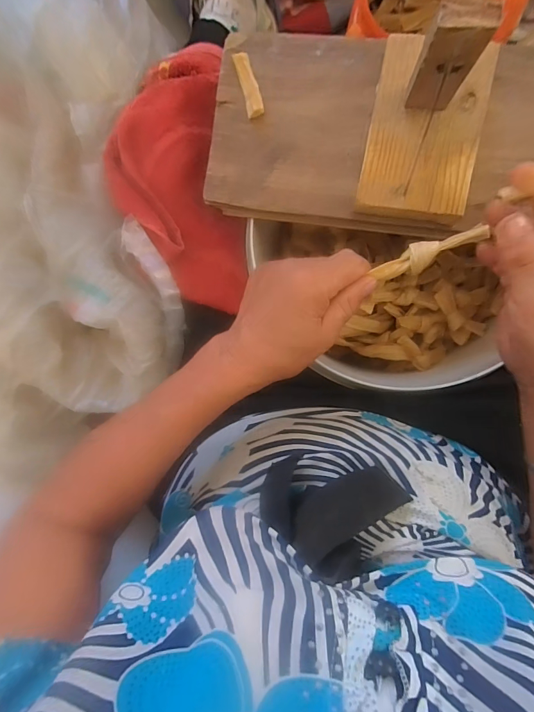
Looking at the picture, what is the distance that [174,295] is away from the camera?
377mm

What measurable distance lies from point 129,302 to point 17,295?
0.321 ft

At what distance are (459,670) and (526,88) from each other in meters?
0.405

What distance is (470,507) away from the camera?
0.265 meters

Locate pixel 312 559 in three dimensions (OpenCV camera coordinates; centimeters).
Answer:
(2.4, 10.6, 19.8)

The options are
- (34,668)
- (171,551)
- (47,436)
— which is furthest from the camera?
(47,436)

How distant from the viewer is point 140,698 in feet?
0.496

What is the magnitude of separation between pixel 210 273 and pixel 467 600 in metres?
0.331

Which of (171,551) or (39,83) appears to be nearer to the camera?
(171,551)

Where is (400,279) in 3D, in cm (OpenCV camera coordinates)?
(15.3, -8.8, 43.5)

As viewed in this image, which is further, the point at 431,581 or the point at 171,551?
the point at 171,551

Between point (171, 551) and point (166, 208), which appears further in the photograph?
point (166, 208)

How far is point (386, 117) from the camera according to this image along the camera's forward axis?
1.038 ft

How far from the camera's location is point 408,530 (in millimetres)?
239

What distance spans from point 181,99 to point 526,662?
492mm

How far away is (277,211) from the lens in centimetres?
35.2

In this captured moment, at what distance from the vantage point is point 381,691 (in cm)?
15.9

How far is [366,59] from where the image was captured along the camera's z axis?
1.094 ft

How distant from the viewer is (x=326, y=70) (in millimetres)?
342

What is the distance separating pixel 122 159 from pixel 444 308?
372 mm

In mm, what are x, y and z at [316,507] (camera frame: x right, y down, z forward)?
(28, 88, 219)

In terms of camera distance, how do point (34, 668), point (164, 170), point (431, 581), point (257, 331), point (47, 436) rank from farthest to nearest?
point (47, 436) > point (164, 170) > point (257, 331) > point (431, 581) > point (34, 668)

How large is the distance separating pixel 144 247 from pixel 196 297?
0.071 meters
